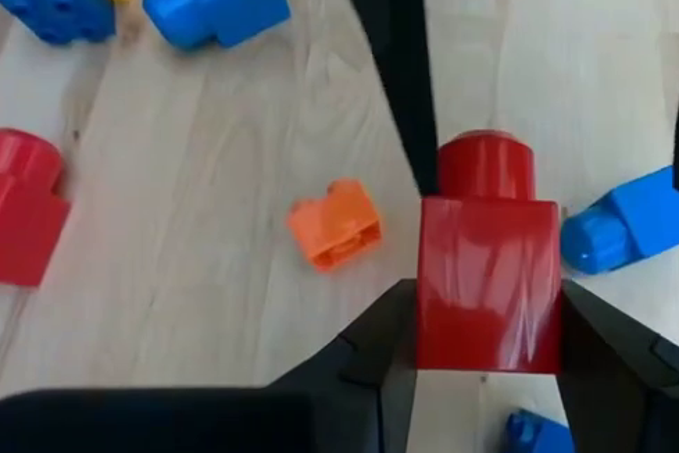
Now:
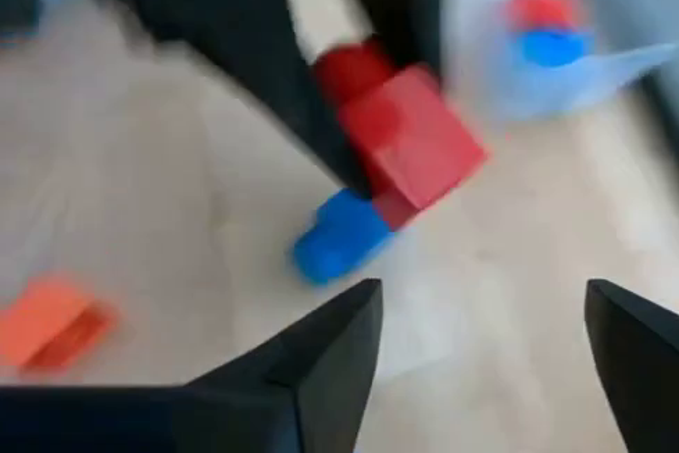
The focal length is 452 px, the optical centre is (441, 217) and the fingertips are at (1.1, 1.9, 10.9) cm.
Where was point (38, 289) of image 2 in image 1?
[344, 190]
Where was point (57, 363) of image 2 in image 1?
[330, 263]
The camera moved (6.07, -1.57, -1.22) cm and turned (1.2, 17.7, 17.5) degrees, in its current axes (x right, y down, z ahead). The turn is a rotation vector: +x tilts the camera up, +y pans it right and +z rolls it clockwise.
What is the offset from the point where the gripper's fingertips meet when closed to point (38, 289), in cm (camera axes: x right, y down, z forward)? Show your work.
Same point in image 1: (344, 190)
Lens distortion: small
Without the rotation = (344, 190) rotated by (-1.2, -17.7, -17.5) degrees = (182, 254)
Parallax in x = 182 - 38 = 144 px
Pixels from centre = 182 - 441 = -259 px
Depth = (focal length × move right - pixels from centre × move ahead) / parallax = (452 × 6.07 - (-259) × (-1.22)) / 144 = (2743.64 - 315.98) / 144 = 2427.66 / 144 = 16.9 cm
Right of the camera ≈ -15.3 cm
Down from the camera ≈ 2.7 cm
From the fingertips = (right, down, depth) - fingertips = (-15.3, 2.7, 16.9) - (1.1, 1.9, 10.9) = (-16.4, 0.8, 6.0) cm
Would closing now pinch that exact spot? no
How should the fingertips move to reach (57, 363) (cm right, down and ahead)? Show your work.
Same point in image 1: (330, 263)
Lens distortion: small
Without the rotation = (330, 263) rotated by (-1.2, -17.7, -17.5) degrees = (190, 338)
Parallax in x = 190 - 57 = 133 px
Pixels from centre = 190 - 441 = -251 px
Depth = (focal length × move right - pixels from centre × move ahead) / parallax = (452 × 6.07 - (-251) × (-1.22)) / 133 = (2743.64 - 306.22) / 133 = 2437.42 / 133 = 18.3 cm
Right of the camera ≈ -15.7 cm
Down from the camera ≈ 6.0 cm
From the fingertips = (right, down, depth) - fingertips = (-15.7, 6.0, 18.3) - (1.1, 1.9, 10.9) = (-16.8, 4.1, 7.4) cm
Would closing now pinch that exact spot? no
